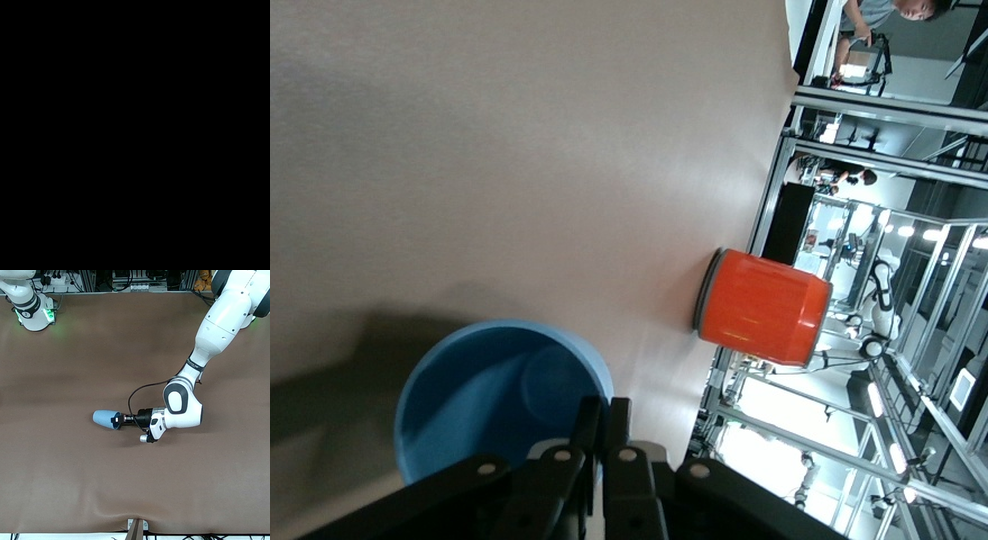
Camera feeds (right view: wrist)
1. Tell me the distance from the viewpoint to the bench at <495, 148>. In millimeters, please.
197 millimeters or so.
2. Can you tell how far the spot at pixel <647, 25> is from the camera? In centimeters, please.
30 centimeters, roughly.
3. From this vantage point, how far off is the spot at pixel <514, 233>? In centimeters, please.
Approximately 23 centimeters.
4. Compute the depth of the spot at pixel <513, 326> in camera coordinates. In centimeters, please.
Close to 18 centimeters.
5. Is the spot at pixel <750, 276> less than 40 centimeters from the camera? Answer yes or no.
No.
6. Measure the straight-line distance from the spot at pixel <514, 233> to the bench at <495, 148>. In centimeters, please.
About 5 centimeters apart.
